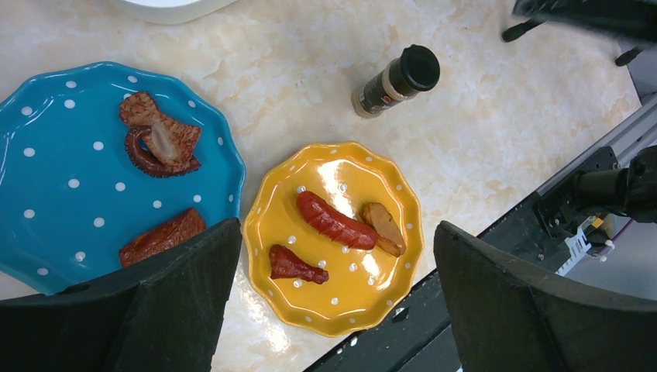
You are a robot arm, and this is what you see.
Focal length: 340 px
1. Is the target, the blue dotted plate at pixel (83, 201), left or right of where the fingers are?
Left, that's it.
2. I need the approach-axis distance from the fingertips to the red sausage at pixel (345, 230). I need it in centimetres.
Close to 10 cm.
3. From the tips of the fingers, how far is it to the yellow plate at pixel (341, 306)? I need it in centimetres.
The gap is 23 cm.
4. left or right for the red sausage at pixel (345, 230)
Right for the red sausage at pixel (345, 230).
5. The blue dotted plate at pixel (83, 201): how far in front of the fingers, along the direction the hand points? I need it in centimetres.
8 cm in the pointing direction.
